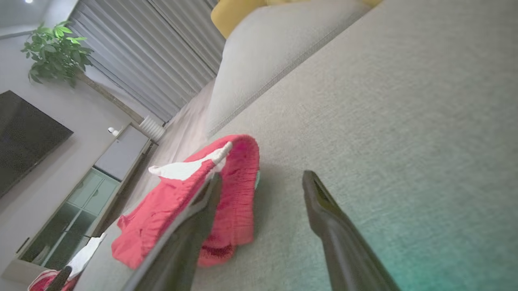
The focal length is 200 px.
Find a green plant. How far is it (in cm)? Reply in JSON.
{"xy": [56, 51], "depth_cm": 230.8}
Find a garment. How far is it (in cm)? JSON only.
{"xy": [238, 146], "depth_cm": 17.1}
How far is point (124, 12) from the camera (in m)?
2.801
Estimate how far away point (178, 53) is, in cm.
320.6
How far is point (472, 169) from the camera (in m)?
0.096
